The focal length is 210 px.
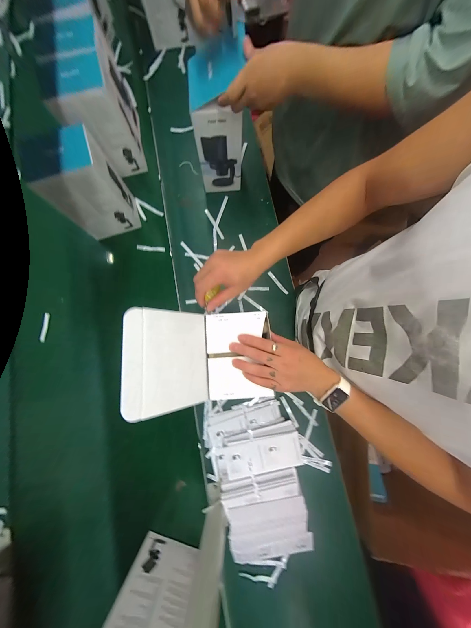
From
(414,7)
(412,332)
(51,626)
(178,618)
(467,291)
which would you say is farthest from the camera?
(51,626)

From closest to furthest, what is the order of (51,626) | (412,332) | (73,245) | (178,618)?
(412,332) < (178,618) < (51,626) < (73,245)

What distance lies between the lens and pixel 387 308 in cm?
24.8

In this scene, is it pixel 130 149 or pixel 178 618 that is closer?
pixel 178 618

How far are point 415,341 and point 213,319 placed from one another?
0.922ft

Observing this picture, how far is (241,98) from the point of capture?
40.1cm

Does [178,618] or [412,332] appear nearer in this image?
[412,332]

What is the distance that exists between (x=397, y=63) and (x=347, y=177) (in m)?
0.15

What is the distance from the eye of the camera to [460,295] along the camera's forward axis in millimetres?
178

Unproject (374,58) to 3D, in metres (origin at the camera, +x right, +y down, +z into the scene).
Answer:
(0.211, -0.389, 0.313)

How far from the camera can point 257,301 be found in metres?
0.62

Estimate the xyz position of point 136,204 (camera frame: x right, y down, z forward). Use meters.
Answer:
(-0.324, -0.359, 0.674)

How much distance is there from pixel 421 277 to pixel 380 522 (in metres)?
1.07

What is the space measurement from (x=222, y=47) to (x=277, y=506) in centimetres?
106.2

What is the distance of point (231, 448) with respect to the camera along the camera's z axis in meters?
0.52

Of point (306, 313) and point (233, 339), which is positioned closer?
point (233, 339)

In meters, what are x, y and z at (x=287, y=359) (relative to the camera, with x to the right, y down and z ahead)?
(0.087, 0.076, 0.342)

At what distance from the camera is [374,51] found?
1.006 ft

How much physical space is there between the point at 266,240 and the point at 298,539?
0.67 meters

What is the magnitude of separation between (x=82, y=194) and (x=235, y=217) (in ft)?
1.42

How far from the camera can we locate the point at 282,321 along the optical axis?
61.0 centimetres

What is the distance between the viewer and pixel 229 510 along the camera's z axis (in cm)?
47.8

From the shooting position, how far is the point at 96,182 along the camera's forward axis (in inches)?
19.19
